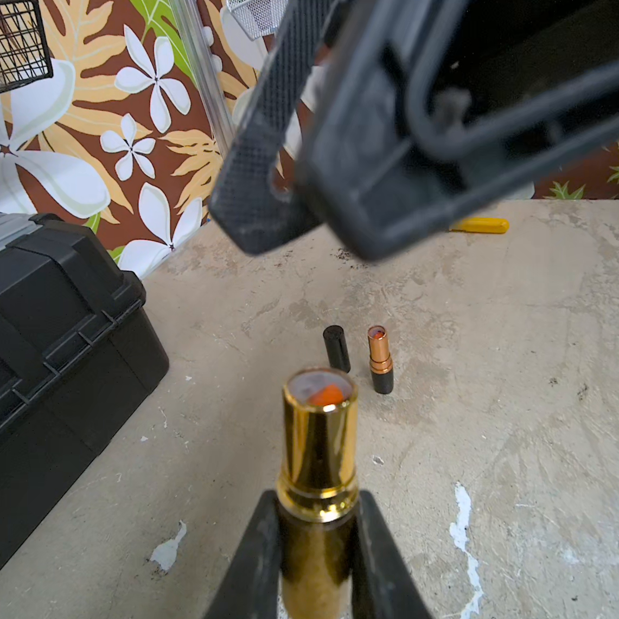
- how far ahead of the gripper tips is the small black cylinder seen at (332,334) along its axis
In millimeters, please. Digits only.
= 230
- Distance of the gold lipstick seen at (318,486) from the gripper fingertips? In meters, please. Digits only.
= 0.022
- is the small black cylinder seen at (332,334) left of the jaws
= No
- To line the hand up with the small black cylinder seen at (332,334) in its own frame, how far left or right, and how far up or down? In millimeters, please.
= right: 12 and down: 88
